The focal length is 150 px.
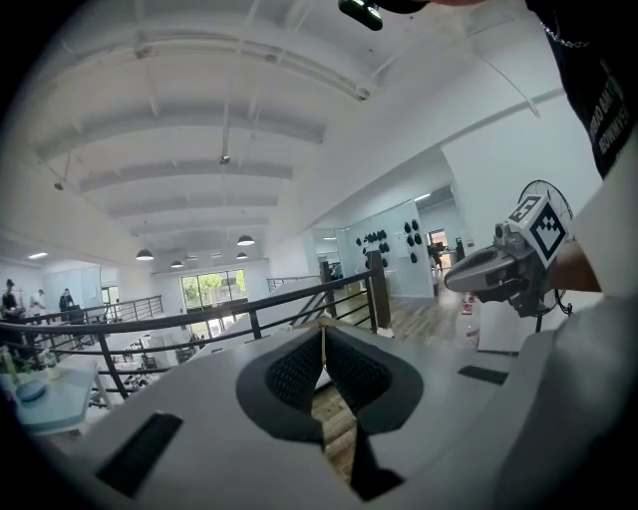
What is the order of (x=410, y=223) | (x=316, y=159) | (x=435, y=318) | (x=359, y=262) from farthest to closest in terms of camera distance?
(x=359, y=262) → (x=410, y=223) → (x=316, y=159) → (x=435, y=318)

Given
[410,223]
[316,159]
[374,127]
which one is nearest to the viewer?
[374,127]

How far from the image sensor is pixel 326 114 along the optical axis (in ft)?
6.83

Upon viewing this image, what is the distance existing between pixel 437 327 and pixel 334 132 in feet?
11.98

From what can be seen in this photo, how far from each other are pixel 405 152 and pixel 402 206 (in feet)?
7.37

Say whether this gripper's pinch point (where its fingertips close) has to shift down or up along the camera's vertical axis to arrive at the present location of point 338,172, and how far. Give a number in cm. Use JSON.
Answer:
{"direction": "up", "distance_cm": 145.7}

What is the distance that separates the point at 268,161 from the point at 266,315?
11.222 ft

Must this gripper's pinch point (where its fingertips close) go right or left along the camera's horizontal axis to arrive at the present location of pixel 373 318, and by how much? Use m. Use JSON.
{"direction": "right", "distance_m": 0.704}

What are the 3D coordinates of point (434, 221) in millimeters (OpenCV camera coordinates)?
(4983, -1389, 5603)

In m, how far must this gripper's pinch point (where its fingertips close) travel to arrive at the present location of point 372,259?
2.08

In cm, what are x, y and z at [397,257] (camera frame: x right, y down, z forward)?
(202.8, 11.3, 371.3)

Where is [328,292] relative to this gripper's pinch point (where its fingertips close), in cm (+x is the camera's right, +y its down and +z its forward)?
(16.6, 79.4, 306.5)

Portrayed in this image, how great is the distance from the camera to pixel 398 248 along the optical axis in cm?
365.5

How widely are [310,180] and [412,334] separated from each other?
11.358 feet

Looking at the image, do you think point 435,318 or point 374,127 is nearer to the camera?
point 374,127

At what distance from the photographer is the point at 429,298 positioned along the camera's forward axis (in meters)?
2.97

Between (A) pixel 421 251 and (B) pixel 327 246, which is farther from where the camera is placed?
(B) pixel 327 246

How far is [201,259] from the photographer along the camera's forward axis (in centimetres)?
538.8

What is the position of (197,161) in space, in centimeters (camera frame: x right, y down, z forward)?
(-269.1, -201.5, 245.1)

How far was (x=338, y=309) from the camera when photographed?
12.856 feet

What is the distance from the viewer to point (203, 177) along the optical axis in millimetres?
2959

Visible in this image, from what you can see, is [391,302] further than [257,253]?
No

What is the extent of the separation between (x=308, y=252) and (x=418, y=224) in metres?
2.97

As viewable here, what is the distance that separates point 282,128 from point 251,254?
18.108 feet

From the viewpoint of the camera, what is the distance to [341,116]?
208.1 centimetres

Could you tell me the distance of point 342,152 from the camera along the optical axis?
2.26 metres

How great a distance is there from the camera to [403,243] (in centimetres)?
352.9
